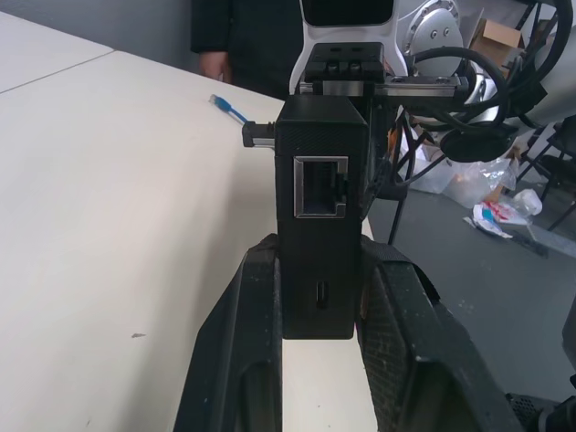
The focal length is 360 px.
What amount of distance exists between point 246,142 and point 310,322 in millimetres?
102

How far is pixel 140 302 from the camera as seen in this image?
0.205 metres

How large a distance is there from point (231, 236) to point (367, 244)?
0.197 m

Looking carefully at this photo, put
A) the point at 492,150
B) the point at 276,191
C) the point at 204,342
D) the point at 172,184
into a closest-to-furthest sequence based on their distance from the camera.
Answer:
the point at 204,342
the point at 276,191
the point at 492,150
the point at 172,184

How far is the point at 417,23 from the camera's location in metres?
0.246

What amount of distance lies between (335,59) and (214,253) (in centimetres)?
15.4

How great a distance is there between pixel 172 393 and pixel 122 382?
0.024 metres

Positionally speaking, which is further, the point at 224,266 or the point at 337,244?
the point at 224,266

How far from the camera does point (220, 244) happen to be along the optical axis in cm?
26.5

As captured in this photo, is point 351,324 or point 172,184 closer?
point 351,324

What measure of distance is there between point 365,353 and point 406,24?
239 mm

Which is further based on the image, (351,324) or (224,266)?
(224,266)

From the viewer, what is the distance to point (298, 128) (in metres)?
0.084

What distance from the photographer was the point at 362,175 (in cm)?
8.4

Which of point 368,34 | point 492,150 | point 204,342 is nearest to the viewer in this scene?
point 204,342

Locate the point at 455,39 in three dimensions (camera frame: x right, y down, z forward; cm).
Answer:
(12.1, -12.7, 25.7)

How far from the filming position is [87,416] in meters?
0.152

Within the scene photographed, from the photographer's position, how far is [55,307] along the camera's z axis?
18.7 centimetres

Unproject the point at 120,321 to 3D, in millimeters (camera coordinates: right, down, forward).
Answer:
(-90, 57, 192)

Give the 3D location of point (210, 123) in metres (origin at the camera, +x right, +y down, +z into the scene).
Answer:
(-0.094, -0.112, 0.437)

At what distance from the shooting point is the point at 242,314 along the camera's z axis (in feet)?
0.215

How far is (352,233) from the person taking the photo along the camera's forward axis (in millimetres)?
87
